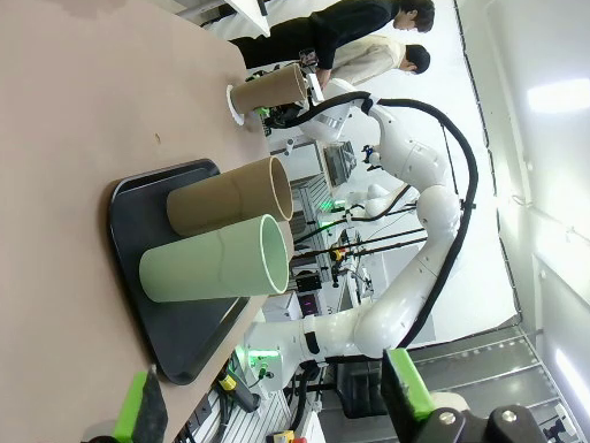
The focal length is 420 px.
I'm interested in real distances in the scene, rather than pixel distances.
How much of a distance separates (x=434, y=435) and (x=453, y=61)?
349.7 cm

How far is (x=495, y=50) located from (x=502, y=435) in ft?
15.661

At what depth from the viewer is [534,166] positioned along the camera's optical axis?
12.246 ft

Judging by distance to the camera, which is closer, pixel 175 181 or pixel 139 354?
pixel 139 354

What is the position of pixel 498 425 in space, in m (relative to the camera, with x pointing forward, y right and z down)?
(0.082, 0.048, 0.047)

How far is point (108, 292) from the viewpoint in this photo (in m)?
0.395

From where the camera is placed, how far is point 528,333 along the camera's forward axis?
4.119 meters

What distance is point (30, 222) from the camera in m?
0.307

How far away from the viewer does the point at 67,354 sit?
314 millimetres

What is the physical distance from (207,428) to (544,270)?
427.0 centimetres

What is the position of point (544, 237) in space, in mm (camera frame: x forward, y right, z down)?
(3806, 2591, 174)

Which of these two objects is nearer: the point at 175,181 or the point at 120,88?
the point at 120,88

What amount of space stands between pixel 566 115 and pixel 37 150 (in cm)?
375.3

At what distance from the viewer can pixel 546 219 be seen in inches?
145.31

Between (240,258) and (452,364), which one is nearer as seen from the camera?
(240,258)

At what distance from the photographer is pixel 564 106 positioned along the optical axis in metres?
2.950

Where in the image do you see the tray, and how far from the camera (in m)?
(131, 229), 0.448 m

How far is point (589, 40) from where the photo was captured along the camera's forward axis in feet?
7.675
